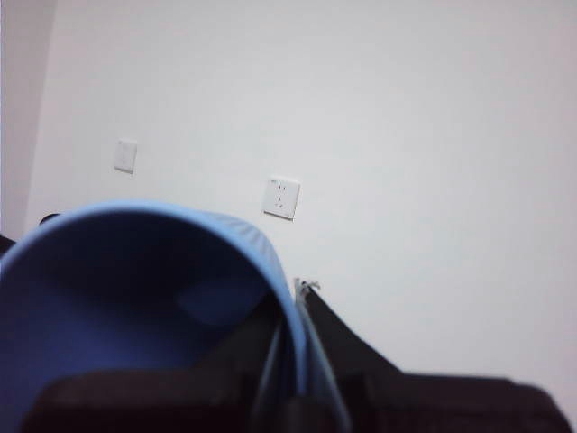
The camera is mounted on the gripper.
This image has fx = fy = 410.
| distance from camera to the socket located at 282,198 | 951 millimetres |
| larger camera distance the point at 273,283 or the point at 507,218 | The point at 507,218 |
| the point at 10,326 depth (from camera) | 108 millimetres |
